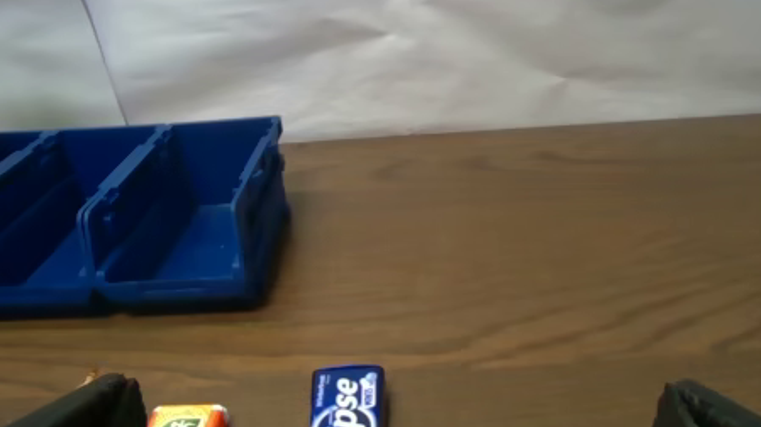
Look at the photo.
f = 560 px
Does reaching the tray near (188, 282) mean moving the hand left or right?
left
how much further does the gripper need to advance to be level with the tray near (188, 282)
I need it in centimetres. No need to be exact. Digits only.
21
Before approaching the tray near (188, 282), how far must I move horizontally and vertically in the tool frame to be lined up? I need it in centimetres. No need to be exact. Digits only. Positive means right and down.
(-14, 13)
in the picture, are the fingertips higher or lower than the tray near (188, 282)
lower
